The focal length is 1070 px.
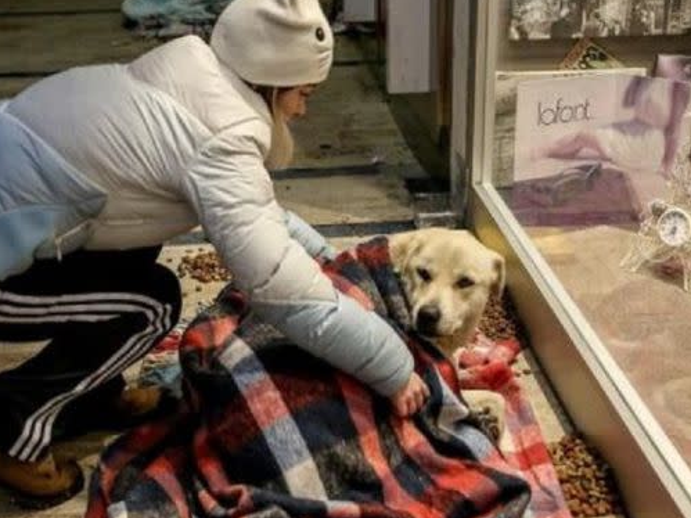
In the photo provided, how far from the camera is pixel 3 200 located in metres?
1.39

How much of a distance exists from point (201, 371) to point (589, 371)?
600 mm

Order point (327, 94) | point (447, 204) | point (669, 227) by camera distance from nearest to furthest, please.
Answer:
point (669, 227) → point (447, 204) → point (327, 94)

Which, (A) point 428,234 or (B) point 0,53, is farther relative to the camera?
(B) point 0,53

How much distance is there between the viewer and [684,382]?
62.2 inches

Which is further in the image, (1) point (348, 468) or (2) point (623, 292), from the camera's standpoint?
(2) point (623, 292)

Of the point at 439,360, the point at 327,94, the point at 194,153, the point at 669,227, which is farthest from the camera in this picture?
the point at 327,94

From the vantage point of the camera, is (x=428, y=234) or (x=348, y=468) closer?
(x=348, y=468)

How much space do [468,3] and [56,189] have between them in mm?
1133

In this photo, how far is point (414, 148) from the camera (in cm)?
299

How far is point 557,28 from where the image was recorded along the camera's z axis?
208 centimetres

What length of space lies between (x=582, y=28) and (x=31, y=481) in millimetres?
1295

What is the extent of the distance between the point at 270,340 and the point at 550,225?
781 mm

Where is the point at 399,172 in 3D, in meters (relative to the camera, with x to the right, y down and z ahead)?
(0.14, -0.23, 2.85)

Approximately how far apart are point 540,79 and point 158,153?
0.98 m

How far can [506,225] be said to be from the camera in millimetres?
2149

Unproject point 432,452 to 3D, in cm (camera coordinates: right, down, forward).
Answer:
(12, 27, 150)

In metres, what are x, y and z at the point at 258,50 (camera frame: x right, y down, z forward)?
(-0.11, -0.26, 1.35)

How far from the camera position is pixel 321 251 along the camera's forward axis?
5.80 ft

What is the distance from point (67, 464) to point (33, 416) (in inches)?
5.8

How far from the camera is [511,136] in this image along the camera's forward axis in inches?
85.6

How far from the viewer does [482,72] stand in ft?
7.31

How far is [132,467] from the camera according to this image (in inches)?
59.6
